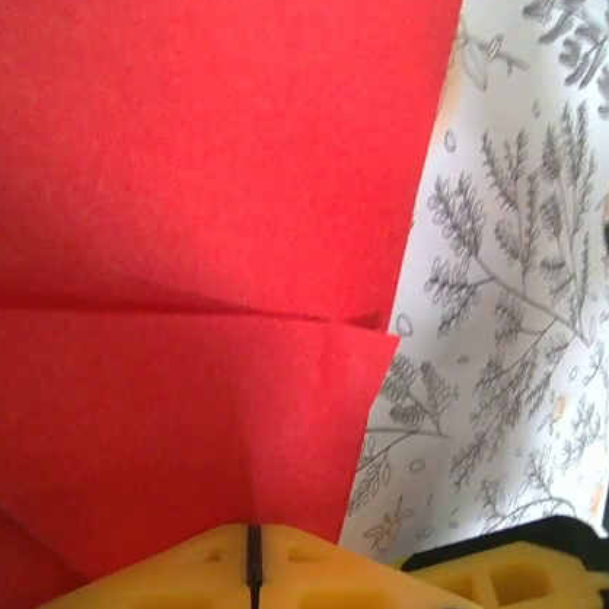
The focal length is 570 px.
the white floral-printed table cover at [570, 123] left-right relation to gripper - Right
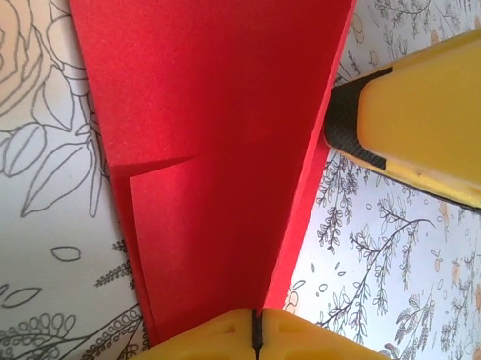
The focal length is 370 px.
the red paper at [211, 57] left-right relation to gripper - Left
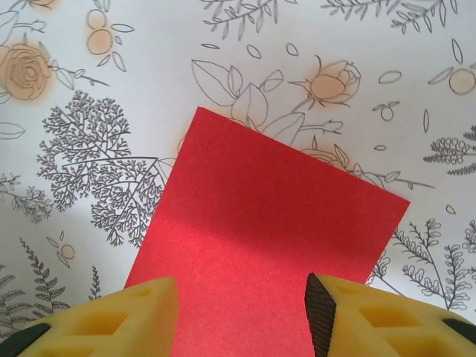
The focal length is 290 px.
the white floral-printed table cover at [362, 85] left-right relation to gripper - Right
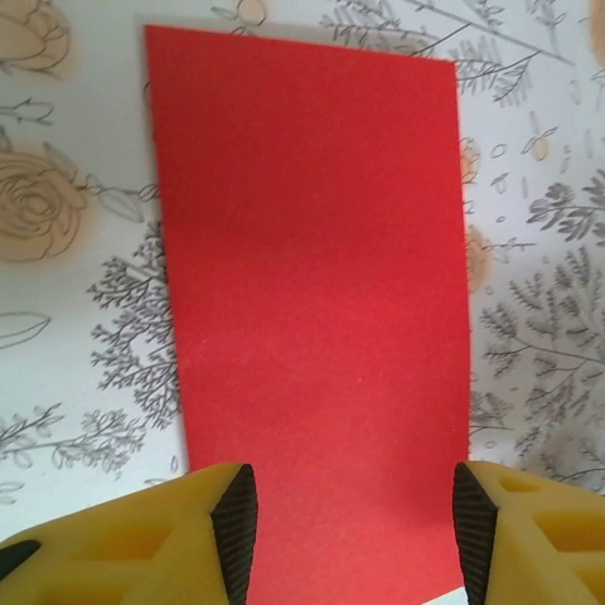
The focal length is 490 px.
the red paper sheet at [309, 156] left-right relation to gripper - Left
